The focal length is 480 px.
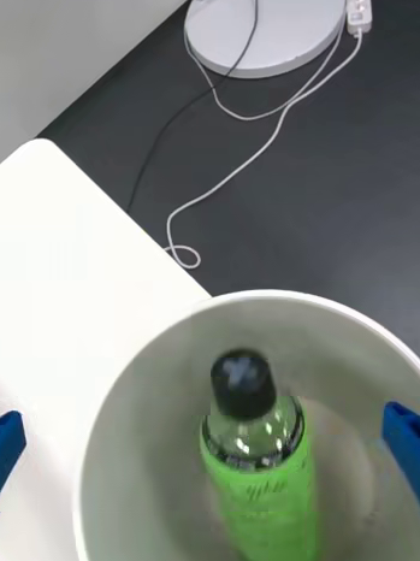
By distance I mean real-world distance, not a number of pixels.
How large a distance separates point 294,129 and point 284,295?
132.9cm

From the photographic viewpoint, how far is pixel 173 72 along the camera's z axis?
5.620 ft

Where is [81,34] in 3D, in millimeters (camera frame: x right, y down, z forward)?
(-436, -833, 1589)

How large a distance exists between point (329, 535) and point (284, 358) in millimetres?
180

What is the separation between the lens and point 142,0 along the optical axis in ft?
5.519

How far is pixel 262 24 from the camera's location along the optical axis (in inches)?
65.00

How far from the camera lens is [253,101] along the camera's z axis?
5.166ft

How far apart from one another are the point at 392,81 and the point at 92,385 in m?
1.399

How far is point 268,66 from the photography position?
1.569m

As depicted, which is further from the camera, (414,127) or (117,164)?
(117,164)

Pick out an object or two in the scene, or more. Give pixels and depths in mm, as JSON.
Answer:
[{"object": "plastic bottle", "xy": [260, 474], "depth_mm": 282}]

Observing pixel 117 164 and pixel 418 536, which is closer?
pixel 418 536

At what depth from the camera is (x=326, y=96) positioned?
1.516m

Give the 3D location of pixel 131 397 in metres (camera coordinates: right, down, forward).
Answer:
(-0.049, 0.074, 0.298)

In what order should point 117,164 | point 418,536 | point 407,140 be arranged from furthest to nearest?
1. point 117,164
2. point 407,140
3. point 418,536

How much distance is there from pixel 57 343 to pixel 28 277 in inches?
4.10

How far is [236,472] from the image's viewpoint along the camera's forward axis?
0.936ft

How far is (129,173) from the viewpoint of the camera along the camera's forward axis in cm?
157.0
